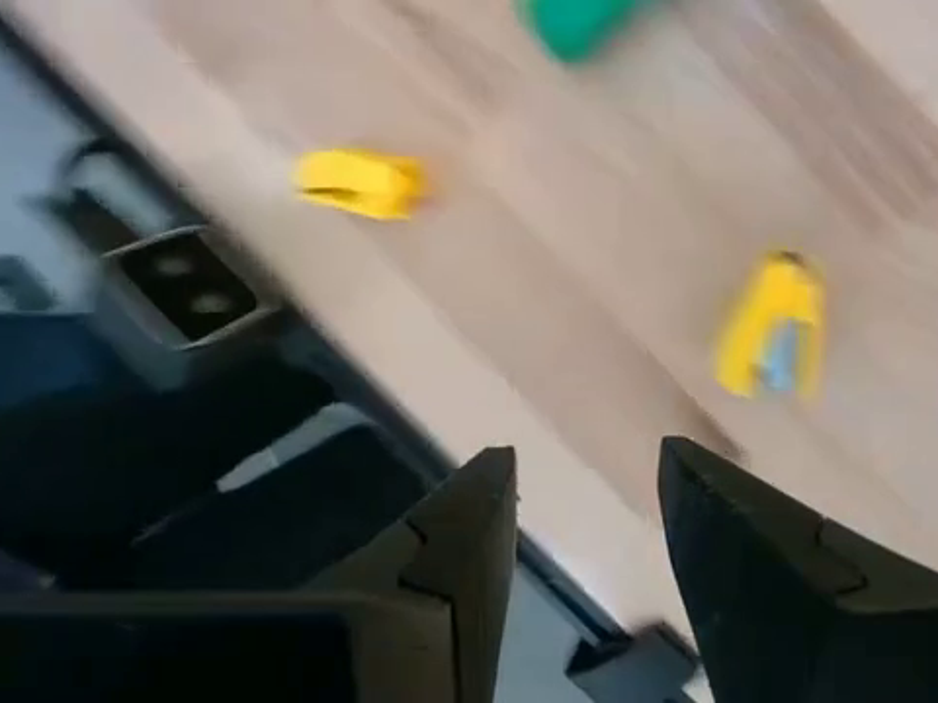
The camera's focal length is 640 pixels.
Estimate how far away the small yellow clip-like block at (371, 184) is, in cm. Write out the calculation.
Actual size ~ 4.1 cm
Edges: (295, 171), (422, 193)
Size in the image = sqrt((422 - 295)**2 + (193 - 171)**2) = 129 px
Distance = focal length * actual size / size in the image = 640 * 4.1 / 129 = 20.3 cm
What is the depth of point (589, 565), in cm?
24.7
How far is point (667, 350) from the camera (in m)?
0.198
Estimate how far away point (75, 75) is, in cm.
24.3
